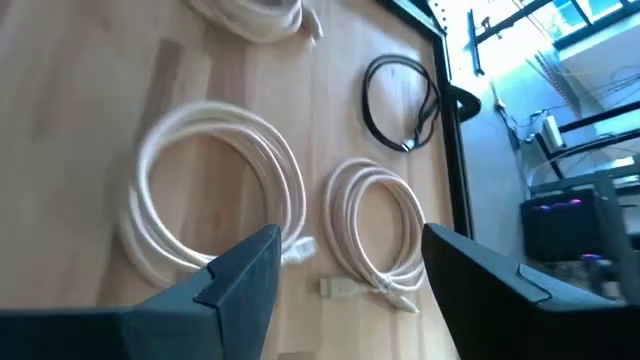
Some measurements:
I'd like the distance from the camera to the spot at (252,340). 7.6 cm.
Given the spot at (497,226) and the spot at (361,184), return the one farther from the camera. The spot at (497,226).
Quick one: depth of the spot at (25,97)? 20.6 cm.
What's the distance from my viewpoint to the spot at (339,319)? 30.7 cm.
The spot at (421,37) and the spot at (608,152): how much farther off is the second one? 243.5 cm.
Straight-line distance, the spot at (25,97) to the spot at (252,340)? 23.8 cm.
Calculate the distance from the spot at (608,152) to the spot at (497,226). 164.0 cm.
